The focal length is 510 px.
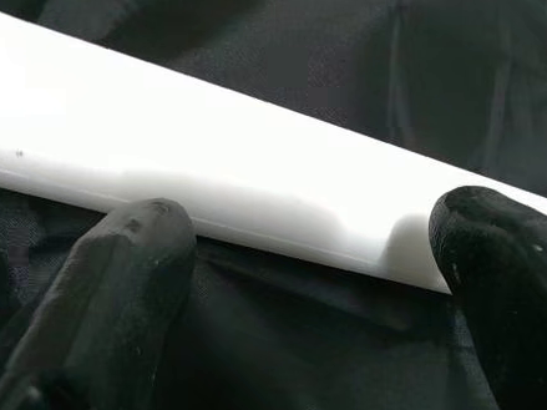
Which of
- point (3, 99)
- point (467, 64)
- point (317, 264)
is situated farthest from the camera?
point (467, 64)

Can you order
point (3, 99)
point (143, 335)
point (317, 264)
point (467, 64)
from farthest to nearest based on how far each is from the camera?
point (467, 64) → point (317, 264) → point (3, 99) → point (143, 335)

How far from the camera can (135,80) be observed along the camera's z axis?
11.0 cm

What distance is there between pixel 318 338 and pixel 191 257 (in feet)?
0.154

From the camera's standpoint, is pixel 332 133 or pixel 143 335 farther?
pixel 332 133

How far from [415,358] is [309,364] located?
0.029 m

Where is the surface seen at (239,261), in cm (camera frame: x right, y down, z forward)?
(-0.8, 1.4, 12.5)

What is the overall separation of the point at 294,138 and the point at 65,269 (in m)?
0.062

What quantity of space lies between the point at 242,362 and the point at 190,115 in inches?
2.23

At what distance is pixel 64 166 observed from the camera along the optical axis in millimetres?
101

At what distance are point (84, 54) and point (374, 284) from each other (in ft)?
0.300

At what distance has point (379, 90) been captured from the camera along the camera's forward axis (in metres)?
0.164

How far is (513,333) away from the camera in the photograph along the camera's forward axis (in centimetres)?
7.2

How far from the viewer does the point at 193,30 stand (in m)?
0.150

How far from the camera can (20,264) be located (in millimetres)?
108

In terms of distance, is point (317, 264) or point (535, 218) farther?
point (317, 264)

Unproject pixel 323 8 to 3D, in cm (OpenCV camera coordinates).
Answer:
(1.7, -6.8, 17.0)

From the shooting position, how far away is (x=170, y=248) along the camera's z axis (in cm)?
8.1

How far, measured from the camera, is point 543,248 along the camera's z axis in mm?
70

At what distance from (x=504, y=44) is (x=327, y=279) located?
13.4 cm

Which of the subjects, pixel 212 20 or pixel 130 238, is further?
pixel 212 20

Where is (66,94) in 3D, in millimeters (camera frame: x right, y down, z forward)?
(-42, -23, 102)

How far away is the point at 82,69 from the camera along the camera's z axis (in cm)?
10.6
